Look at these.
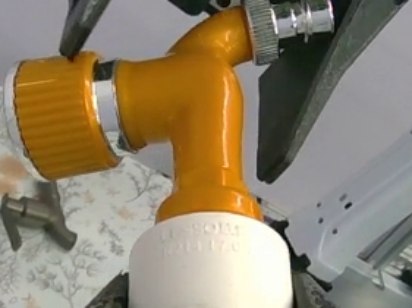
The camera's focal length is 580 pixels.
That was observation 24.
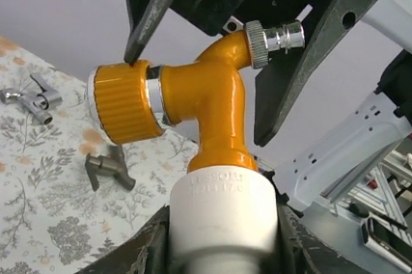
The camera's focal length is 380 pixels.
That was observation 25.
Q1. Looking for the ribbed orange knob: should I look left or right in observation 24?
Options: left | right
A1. left

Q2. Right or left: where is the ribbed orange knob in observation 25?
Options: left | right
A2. left

